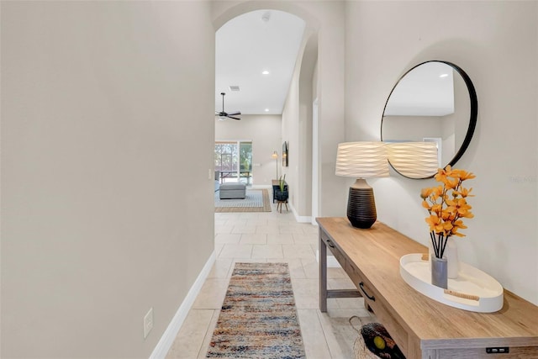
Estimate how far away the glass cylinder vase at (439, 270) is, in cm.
87.6
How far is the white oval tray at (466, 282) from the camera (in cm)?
87.3
